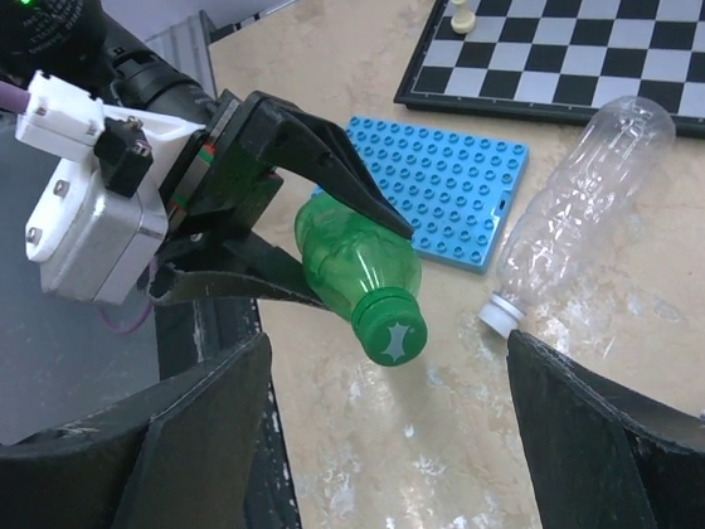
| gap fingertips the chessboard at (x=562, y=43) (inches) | 17.6 |
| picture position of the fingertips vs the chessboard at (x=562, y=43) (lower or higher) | lower |
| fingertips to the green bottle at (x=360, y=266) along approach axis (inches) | 3.1 |
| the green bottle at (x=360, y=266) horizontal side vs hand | left |
